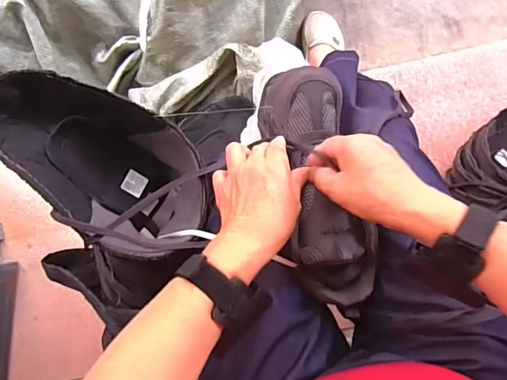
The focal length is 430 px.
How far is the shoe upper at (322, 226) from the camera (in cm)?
44.9
